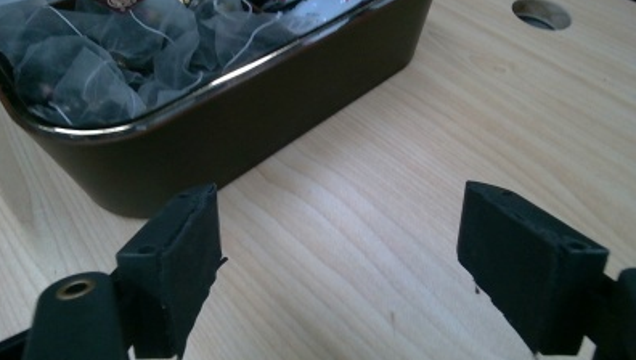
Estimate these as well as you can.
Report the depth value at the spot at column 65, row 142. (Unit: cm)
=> 12.6 cm
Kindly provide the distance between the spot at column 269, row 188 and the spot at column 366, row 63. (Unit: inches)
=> 3.8 in
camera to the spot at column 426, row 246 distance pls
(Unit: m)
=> 0.180 m
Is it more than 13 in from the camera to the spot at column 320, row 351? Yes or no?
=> no
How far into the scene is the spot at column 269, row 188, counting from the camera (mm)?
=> 192 mm
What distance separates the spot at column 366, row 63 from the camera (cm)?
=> 21.3 cm
